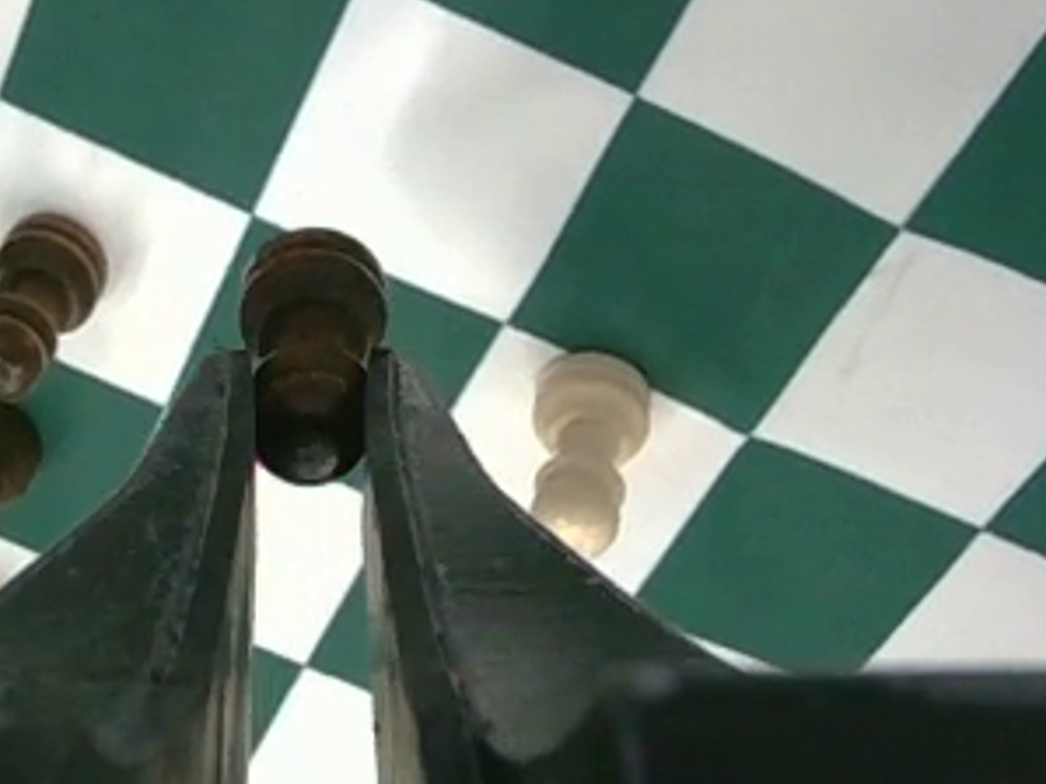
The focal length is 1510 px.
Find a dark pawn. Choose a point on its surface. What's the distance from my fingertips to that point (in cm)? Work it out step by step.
Where the fingertips would meet: at (312, 392), depth: about 14.9 cm
Dark pawn: at (313, 341), depth: about 14.6 cm
Ahead = object depth - fingertip depth = 14.6 - 14.9 = -0.3 cm
Right of the fingertips: about 0.0 cm
Down from the fingertips: about -0.5 cm
Total distance = sqrt(ahead^2 + right^2 + down^2) = sqrt((-0.3)^2 + 0.0^2 + (-0.5)^2) = 0.6 cm
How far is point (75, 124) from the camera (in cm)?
20.0
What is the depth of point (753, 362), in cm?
20.2
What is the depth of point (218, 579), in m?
0.09
